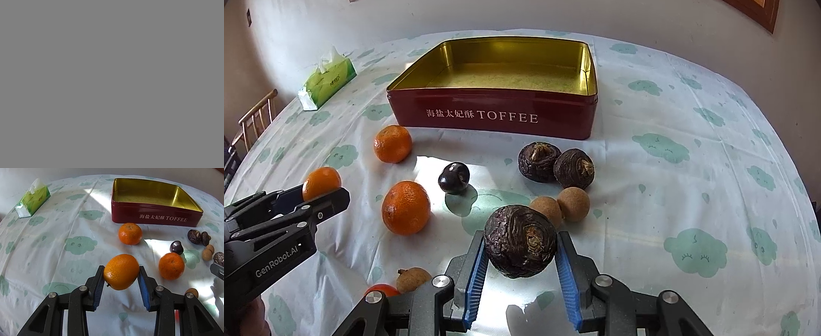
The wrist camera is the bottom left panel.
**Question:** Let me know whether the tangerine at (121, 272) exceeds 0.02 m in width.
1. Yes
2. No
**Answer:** 1

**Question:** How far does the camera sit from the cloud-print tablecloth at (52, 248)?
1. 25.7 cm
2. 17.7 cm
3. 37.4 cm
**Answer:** 2

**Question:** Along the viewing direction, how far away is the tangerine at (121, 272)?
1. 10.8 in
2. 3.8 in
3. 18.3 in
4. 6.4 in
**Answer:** 2

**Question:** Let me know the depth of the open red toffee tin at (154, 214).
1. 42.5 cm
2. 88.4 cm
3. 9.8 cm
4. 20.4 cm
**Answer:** 4

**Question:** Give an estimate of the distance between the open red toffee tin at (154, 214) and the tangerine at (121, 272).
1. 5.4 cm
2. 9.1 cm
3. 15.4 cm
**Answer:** 3

